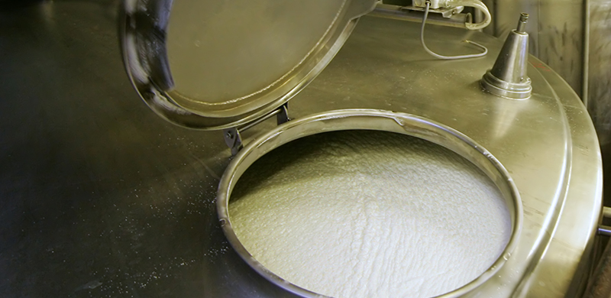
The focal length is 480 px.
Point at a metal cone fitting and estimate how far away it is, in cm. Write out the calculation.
Location: (511, 66)
Edge pixels: (503, 96), (525, 13)
Span in the image = √((525 − 503)² + (96 − 13)²) = 86 px
Actual span ≈ 18.0 cm
Distance = focal length × actual span ÷ span in the image = 480 × 18.0 ÷ 86 = 100.5 cm
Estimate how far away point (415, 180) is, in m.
0.922
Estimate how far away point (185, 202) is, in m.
0.717
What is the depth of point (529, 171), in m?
0.794
